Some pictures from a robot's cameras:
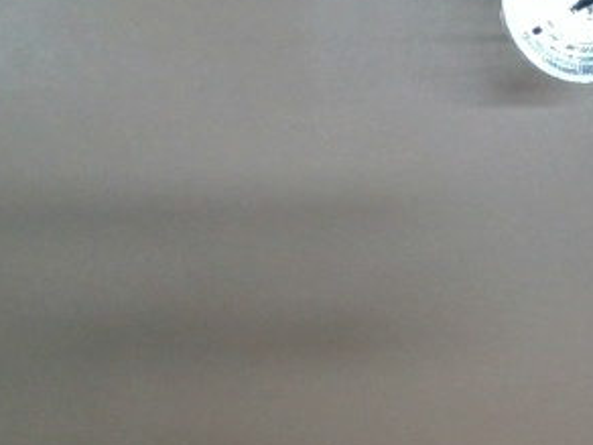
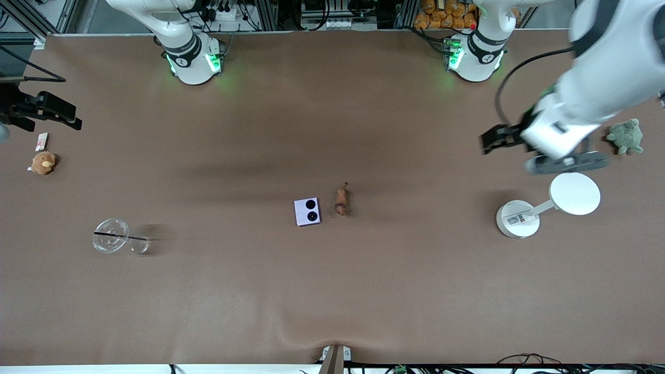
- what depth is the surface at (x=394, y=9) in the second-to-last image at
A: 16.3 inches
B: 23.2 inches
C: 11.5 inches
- B
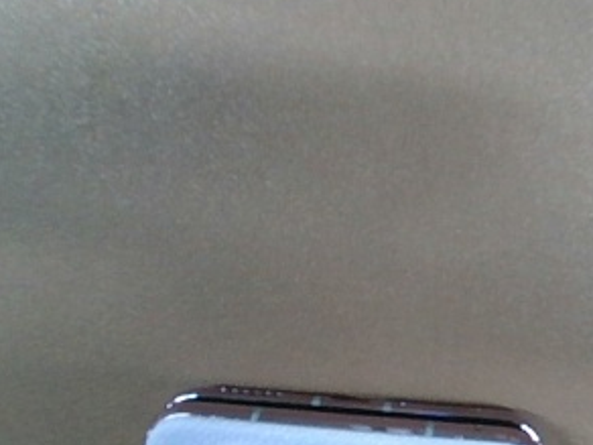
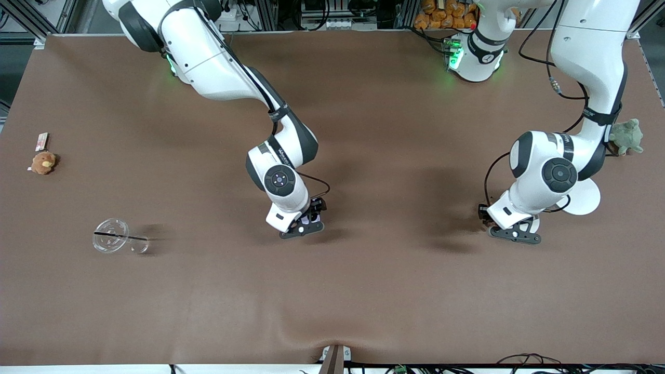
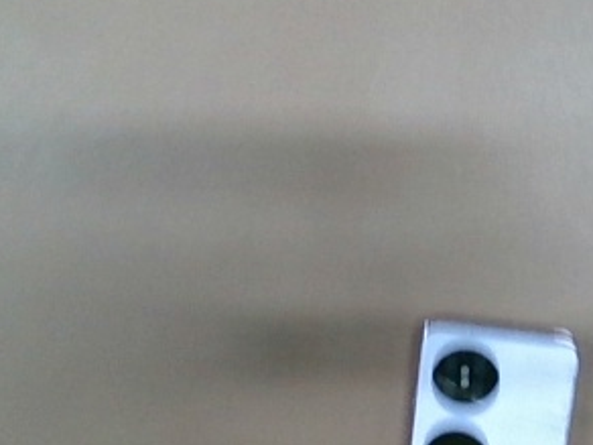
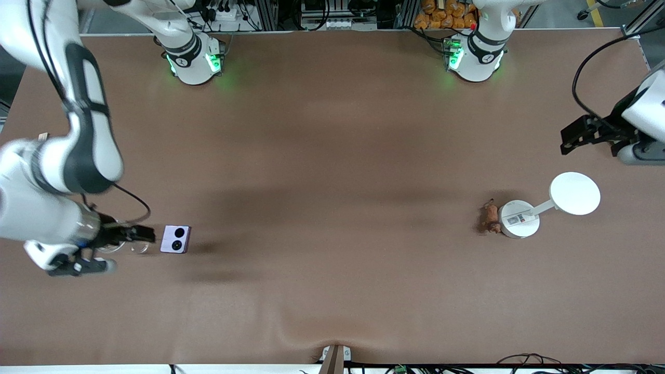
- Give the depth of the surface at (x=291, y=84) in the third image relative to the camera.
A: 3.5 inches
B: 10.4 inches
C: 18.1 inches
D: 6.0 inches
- D
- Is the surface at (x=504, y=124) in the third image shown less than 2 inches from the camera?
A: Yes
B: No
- B
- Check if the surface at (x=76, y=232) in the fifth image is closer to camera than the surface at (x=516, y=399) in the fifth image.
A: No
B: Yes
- A
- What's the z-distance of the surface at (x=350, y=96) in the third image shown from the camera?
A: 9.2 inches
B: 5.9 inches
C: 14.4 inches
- B
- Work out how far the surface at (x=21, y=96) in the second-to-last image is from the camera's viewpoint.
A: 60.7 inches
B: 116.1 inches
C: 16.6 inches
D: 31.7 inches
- C
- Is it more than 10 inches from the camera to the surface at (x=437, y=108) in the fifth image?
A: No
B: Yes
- B
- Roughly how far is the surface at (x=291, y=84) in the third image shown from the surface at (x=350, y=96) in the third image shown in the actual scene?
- 0.5 inches
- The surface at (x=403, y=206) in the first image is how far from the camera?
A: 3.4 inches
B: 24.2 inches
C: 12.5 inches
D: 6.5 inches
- B
